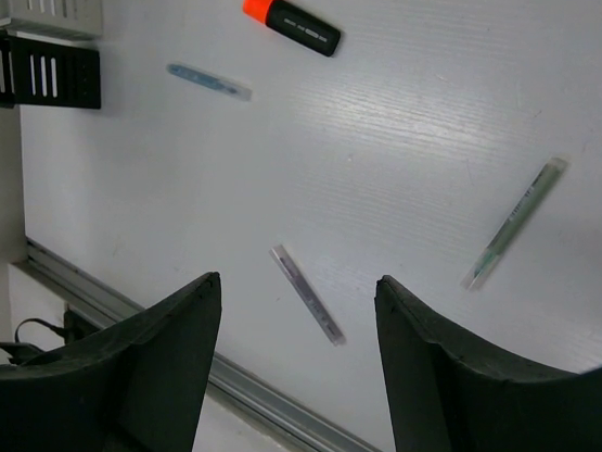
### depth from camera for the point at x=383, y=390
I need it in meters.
Close to 0.411 meters.

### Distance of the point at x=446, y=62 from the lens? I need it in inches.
Depth: 12.9 inches.

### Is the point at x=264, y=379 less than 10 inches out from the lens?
No

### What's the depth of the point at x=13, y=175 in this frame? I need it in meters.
Depth: 0.767 meters.

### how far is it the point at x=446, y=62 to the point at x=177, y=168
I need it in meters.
Best guess: 0.329 meters.

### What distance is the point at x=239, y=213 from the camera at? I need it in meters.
Depth: 0.475 meters.

